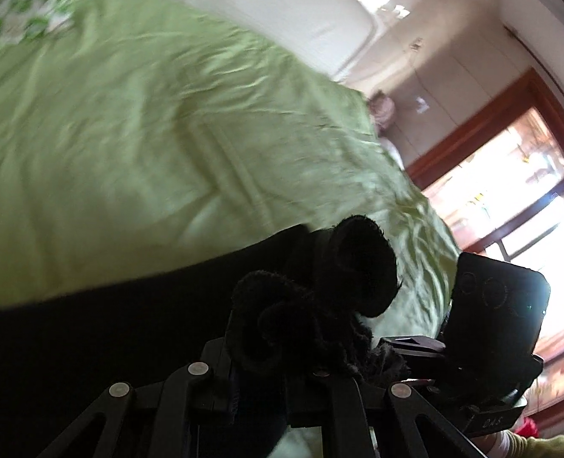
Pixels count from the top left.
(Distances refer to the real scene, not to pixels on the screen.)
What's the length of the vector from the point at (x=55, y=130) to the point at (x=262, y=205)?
21.1 centimetres.
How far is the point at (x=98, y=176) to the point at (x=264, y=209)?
15.6 centimetres.
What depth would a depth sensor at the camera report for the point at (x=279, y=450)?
15.0 centimetres.
